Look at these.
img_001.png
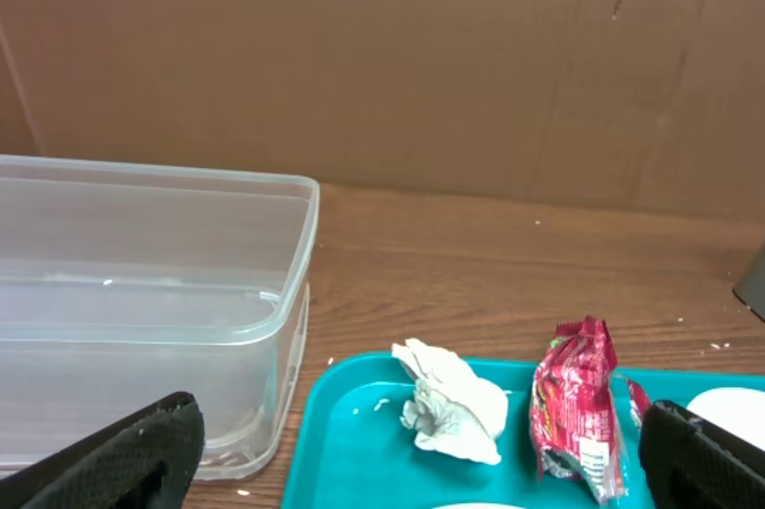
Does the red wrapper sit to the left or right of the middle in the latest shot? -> right
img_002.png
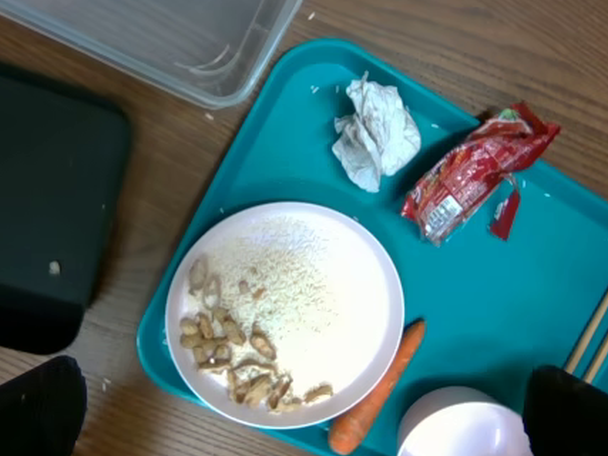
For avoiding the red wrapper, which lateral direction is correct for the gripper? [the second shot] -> left
